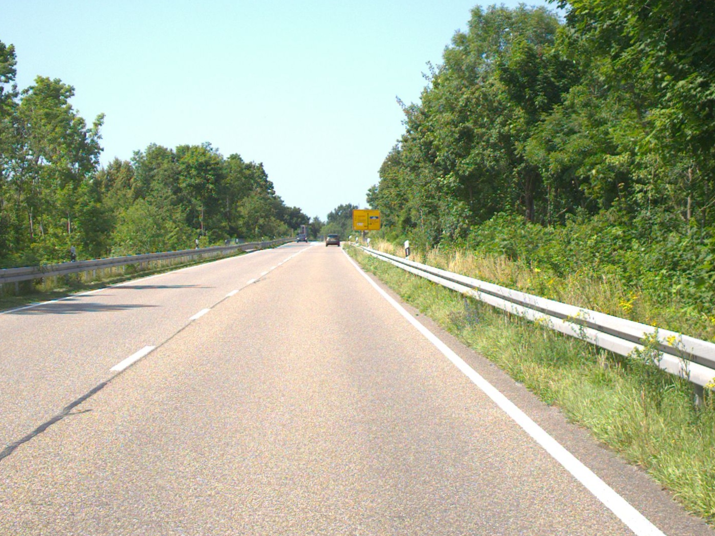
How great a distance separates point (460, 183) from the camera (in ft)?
240

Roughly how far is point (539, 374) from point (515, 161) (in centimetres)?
5207

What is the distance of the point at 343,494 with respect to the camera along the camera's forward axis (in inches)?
398

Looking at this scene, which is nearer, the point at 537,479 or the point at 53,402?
the point at 537,479

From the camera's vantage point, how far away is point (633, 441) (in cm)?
1172

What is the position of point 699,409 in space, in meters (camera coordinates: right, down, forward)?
(2.40, 0.99, 12.33)

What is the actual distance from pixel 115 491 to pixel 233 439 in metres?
2.44

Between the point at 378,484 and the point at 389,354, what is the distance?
36.1ft

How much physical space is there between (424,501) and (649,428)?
7.30 feet

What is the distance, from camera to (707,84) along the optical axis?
25.8 metres

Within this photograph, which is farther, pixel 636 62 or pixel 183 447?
pixel 636 62

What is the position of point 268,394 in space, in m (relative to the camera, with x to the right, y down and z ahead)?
(-0.83, 1.17, 16.25)

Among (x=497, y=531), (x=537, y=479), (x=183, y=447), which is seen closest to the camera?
(x=497, y=531)

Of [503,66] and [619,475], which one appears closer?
[619,475]

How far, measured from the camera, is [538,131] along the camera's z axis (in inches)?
2140

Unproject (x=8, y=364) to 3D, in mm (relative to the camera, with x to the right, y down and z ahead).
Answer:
(-3914, 1080, 19578)

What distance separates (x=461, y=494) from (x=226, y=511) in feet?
4.85

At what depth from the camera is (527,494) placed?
10165 mm

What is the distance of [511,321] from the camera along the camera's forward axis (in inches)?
916

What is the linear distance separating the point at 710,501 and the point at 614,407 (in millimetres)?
3870

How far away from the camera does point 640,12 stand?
79.8 feet

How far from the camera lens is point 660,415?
38.2ft

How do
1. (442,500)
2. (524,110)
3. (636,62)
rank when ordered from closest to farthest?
(442,500)
(636,62)
(524,110)
